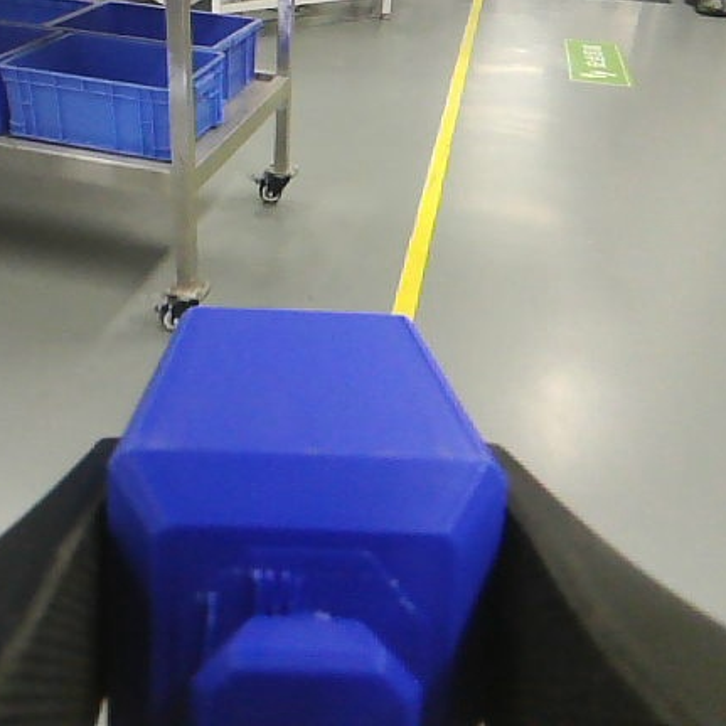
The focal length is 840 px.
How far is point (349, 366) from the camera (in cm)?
12.9
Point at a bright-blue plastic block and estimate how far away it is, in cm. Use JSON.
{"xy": [302, 469], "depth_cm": 9.6}
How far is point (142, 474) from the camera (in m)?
0.095
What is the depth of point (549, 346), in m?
1.943
